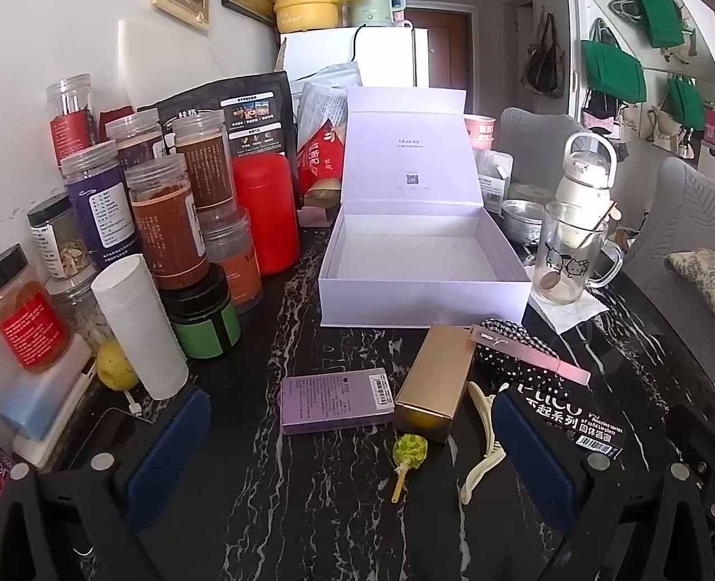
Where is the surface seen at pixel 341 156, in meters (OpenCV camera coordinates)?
(-0.027, -0.229, 0.552)

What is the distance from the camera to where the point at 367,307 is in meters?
0.345

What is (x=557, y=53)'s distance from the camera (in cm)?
155.6

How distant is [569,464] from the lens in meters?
0.064

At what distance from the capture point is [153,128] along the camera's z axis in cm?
26.5

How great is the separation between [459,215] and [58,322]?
0.536 metres

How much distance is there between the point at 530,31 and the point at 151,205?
10.401 feet

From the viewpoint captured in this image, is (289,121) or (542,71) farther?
(542,71)

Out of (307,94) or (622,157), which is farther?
(622,157)

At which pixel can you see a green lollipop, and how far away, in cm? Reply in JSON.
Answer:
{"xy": [409, 452], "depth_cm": 21.2}

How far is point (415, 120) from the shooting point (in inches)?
22.42

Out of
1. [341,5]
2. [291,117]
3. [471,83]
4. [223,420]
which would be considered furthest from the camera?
[471,83]

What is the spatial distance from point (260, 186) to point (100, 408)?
307 mm

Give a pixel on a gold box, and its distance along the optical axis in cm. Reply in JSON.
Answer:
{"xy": [434, 383], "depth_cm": 24.7}

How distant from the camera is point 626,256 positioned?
0.578 meters

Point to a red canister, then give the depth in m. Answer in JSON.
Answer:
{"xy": [265, 212], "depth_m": 0.404}

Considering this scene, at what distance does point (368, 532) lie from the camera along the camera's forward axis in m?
0.184

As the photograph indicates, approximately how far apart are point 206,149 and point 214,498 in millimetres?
315

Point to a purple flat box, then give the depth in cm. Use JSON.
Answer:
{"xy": [338, 402], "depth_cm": 26.1}

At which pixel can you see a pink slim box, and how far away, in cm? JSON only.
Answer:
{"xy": [532, 354], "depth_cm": 26.9}

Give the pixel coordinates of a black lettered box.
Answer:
(565, 422)

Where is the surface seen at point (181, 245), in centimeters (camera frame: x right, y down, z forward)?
(-15.5, -4.0, 27.2)

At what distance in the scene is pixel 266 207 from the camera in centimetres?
40.2
